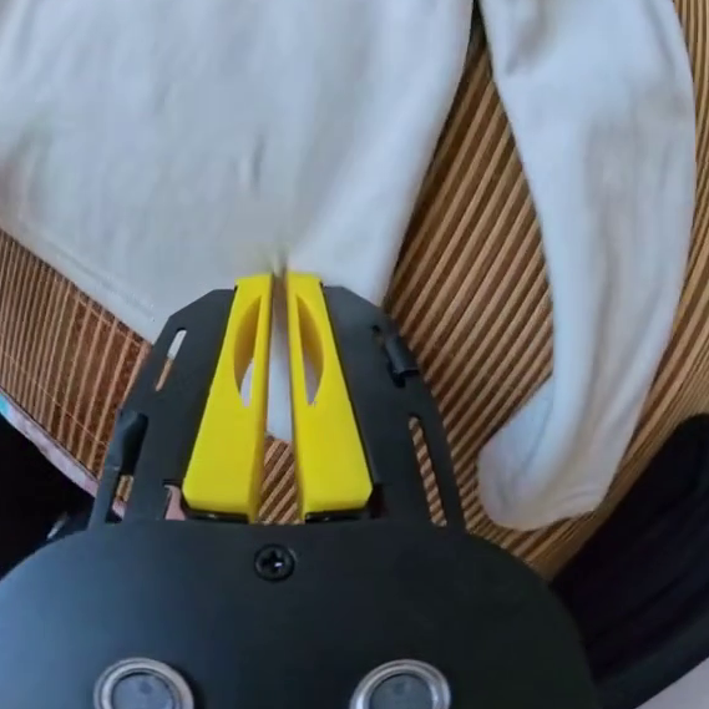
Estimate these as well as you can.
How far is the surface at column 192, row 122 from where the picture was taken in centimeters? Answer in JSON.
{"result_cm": 10.8}
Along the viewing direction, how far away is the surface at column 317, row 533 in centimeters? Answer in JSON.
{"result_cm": 5.4}
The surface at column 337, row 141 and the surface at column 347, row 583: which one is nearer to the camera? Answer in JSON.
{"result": "surface at column 347, row 583"}
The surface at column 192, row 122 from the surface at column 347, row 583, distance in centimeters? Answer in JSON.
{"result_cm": 15.3}
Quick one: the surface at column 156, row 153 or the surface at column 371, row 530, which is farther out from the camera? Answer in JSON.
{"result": "surface at column 156, row 153"}
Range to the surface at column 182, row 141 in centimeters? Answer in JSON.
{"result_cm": 11.1}
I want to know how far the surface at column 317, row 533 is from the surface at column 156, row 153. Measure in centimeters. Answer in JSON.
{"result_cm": 14.6}
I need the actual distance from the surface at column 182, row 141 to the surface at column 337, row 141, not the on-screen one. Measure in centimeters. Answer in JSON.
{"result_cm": 6.4}
